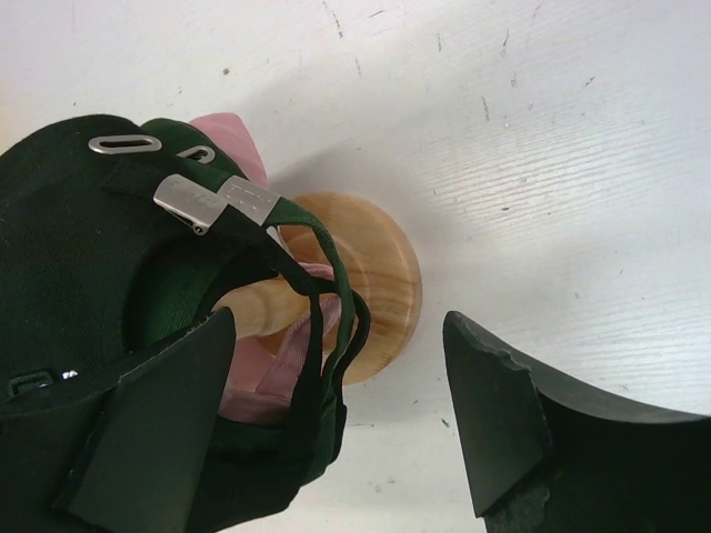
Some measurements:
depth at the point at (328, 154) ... 34.9cm.
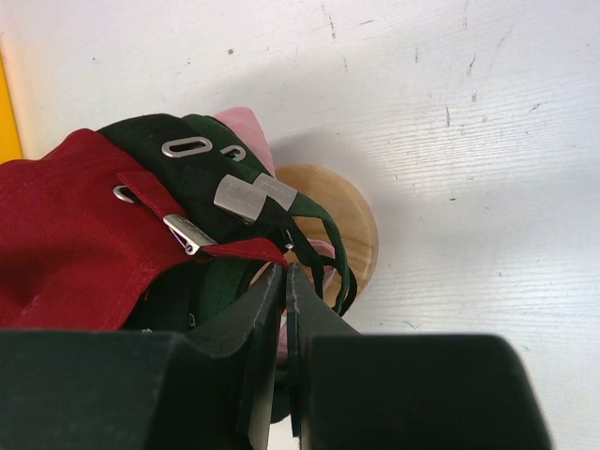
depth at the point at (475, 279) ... 31.6cm.
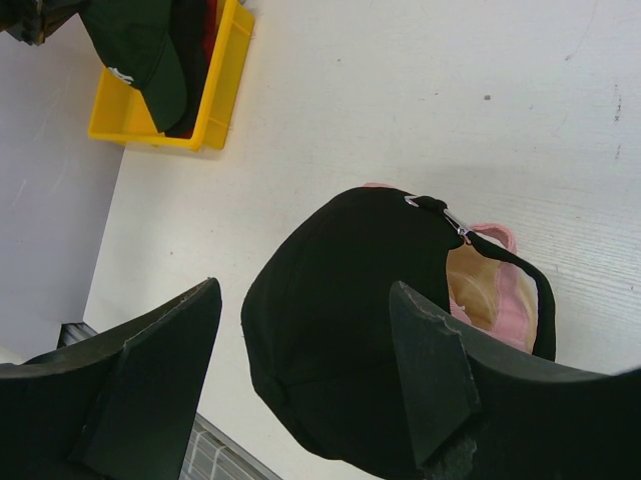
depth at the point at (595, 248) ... 32.7cm.
